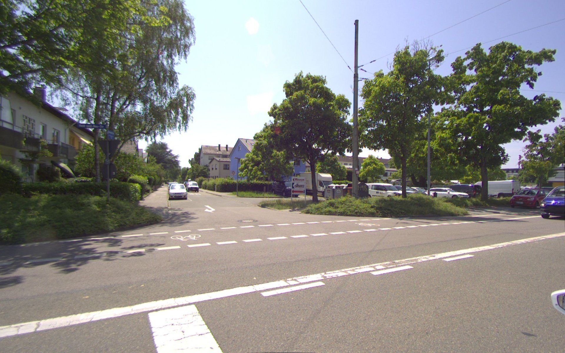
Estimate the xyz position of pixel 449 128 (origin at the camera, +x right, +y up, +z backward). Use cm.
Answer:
(1216, 356, -2133)

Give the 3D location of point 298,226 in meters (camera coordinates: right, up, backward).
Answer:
(0.47, -1.53, -9.71)

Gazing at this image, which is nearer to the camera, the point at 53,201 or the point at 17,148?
the point at 53,201

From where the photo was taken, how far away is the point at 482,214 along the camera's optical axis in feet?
49.6

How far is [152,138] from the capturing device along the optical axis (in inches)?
753

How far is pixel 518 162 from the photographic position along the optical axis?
2885 centimetres

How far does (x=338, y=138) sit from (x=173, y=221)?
1617cm

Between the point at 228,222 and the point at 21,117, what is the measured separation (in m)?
18.7

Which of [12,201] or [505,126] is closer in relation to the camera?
[12,201]

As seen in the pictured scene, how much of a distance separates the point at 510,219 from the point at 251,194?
83.5 feet

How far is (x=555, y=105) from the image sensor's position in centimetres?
2193

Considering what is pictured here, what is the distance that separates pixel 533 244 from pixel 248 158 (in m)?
36.0

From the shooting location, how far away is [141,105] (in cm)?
1581

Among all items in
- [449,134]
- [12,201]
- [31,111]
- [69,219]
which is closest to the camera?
[69,219]

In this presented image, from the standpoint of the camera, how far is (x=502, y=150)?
2305 centimetres

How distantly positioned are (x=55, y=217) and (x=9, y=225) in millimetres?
980

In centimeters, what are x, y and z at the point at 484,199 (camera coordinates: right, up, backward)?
(1607, -165, -2327)

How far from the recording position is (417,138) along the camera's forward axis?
2569 cm

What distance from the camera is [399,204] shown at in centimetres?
1583

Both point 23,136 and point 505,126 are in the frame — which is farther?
point 505,126

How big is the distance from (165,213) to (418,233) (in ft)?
36.8

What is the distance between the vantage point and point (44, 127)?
74.7 feet

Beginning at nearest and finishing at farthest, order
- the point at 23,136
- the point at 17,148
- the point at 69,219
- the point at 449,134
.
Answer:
1. the point at 69,219
2. the point at 23,136
3. the point at 17,148
4. the point at 449,134
